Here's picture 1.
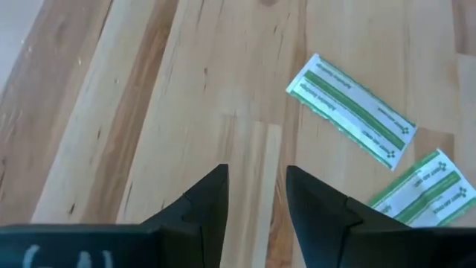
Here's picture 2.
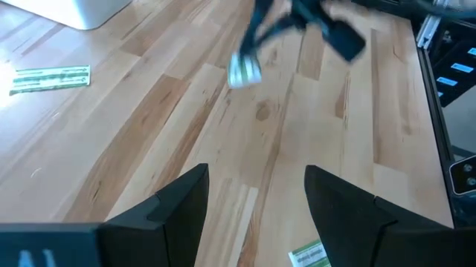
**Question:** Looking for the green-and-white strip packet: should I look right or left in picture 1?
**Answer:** right

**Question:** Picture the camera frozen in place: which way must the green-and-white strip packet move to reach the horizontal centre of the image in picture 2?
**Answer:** right

